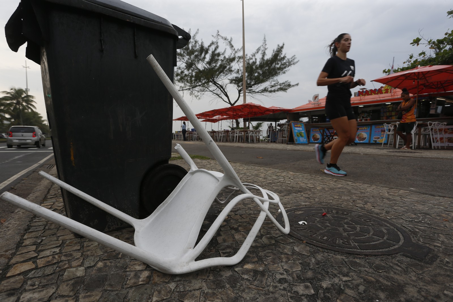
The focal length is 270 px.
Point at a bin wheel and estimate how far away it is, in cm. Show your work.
Location: (160, 184)
Endpoints: (142, 205), (177, 165)
Span in the image = √((177 - 142)² + (205 - 165)²) = 53 px
Real span ≈ 21.5 cm
Depth = focal length × real span / span in the image = 270 × 21.5 / 53 = 109.5 cm
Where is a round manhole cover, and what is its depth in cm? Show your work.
Location: (351, 232)
Endpoints: (279, 217), (430, 248)
Span in the image = √((430 - 279)² + (248 - 217)²) = 154 px
Real span ≈ 56.9 cm
Depth = focal length × real span / span in the image = 270 × 56.9 / 154 = 99.8 cm
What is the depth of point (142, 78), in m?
1.043
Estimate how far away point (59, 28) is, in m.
0.900
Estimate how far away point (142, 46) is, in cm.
104.1
